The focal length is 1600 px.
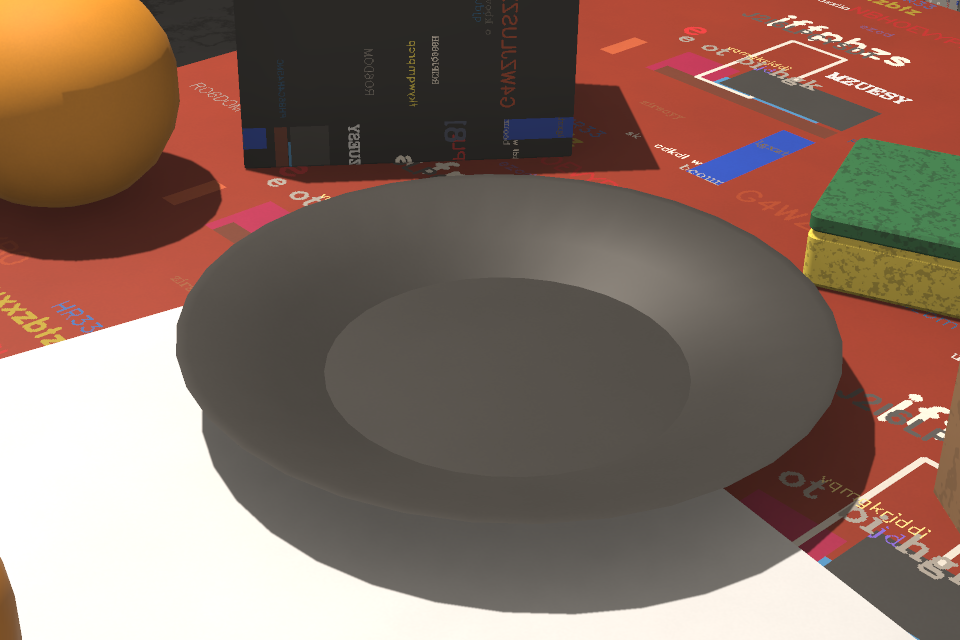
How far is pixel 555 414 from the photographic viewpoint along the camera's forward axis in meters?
0.41

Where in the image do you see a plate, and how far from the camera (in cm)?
[509,349], 43.9 cm

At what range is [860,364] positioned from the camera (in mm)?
445

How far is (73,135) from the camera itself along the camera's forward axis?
1.570 feet

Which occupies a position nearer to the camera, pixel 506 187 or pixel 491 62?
pixel 506 187

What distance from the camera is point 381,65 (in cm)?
53.1

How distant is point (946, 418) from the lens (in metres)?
0.42

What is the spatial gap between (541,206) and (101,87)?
0.14 metres

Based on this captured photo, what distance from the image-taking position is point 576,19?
0.53m

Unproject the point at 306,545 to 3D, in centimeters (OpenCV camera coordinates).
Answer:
(-4.0, 5.2, 37.2)

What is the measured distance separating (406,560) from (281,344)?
86 millimetres

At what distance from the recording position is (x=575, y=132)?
1.887ft

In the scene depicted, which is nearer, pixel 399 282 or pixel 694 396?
pixel 694 396

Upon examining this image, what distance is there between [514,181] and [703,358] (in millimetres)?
95

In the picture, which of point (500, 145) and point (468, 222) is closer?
point (468, 222)

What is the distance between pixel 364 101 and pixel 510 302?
0.370 feet

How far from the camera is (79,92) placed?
47.5 cm

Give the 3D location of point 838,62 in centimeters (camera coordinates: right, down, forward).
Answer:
(14.2, -10.2, 63.6)
